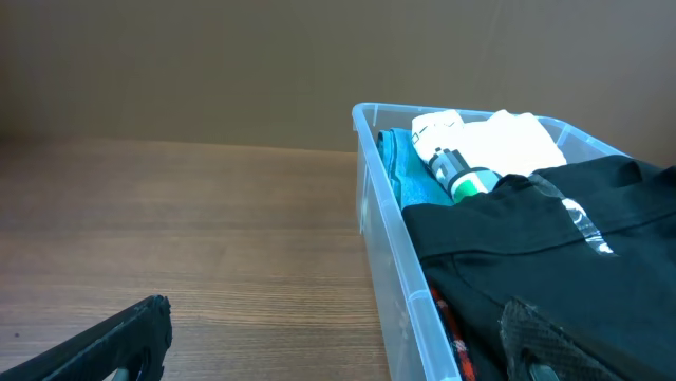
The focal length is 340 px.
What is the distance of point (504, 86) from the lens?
0.58m

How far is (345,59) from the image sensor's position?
1.795 ft

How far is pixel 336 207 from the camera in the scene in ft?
1.53

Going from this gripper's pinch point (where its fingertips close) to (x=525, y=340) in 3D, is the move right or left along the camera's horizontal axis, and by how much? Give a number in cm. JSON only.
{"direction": "right", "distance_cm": 4.7}

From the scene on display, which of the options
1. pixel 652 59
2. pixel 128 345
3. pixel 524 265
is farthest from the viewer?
pixel 652 59

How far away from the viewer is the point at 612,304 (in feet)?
0.63

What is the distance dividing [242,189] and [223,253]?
0.447 ft

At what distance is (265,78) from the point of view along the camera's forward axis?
558 mm

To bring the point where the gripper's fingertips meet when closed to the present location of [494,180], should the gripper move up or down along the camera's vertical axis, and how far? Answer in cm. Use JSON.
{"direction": "up", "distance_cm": 4.4}

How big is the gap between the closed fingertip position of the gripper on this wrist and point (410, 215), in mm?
115

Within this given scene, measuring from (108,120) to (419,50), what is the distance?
1.758 feet

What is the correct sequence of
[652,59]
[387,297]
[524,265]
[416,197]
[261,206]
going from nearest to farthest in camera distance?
[524,265] < [387,297] < [416,197] < [261,206] < [652,59]

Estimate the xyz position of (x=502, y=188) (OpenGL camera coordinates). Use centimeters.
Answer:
(12.0, 0.2, -25.1)

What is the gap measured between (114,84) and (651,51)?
878 millimetres

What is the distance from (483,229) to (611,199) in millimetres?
128

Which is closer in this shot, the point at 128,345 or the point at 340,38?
the point at 128,345

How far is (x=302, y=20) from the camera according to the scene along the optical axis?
1.686 feet

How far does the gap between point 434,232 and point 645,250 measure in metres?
0.16

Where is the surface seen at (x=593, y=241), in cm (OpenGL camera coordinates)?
(16.6, -3.2, -22.1)

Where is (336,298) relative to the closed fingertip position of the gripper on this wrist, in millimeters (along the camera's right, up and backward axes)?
(-1, -68, -231)

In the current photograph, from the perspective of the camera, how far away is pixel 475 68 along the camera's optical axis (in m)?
0.56

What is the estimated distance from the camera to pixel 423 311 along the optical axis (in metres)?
0.15

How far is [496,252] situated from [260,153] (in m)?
0.47

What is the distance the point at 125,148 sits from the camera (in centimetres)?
56.6

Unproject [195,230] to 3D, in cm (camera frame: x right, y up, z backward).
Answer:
(-16.6, -4.4, -39.7)

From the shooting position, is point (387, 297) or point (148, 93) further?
point (148, 93)

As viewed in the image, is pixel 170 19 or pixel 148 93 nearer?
pixel 170 19
